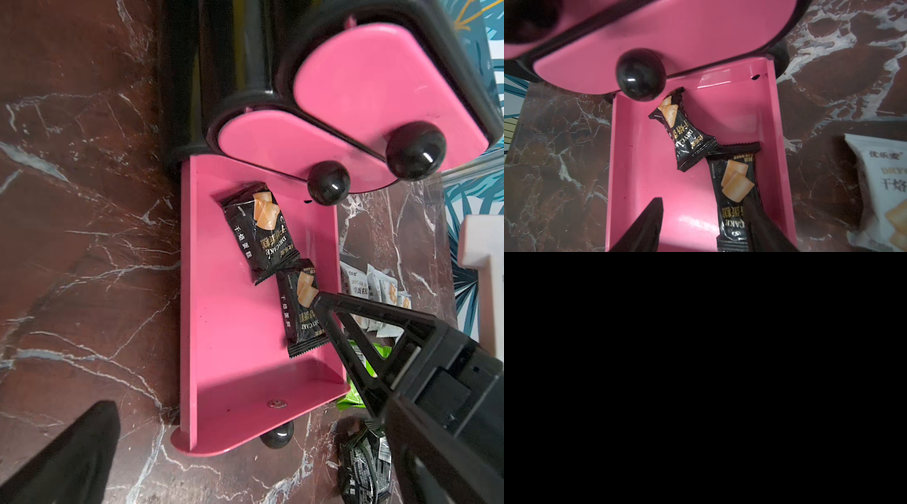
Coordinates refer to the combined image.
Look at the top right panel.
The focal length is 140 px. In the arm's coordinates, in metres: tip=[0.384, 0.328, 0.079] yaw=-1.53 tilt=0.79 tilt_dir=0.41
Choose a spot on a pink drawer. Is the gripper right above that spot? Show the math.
Pink drawer: at (639, 152)
Spot straight below the gripper: (717, 194)
Error right in the picture ≈ -0.102 m
Error up in the picture ≈ 0.037 m
Picture right, in the arm's axes = (cos(yaw), sin(yaw)) = (cos(-1.53), sin(-1.53)) = (0.041, -0.999)
Picture up, in the arm's axes = (-sin(yaw), cos(yaw)) = (0.999, 0.041)
Move = error right × picture right + error up × picture up = -0.102 × (0.041, -0.999) + 0.037 × (0.999, 0.041) = (0.033, 0.103) m
Goal = tip + move = (0.384, 0.328) + (0.033, 0.103) = (0.417, 0.431) m
Length of the move = √(0.033² + 0.103²) = 0.108 m
Lined up (within 0.02 m)? 0.108 ≥ 0.02, so no
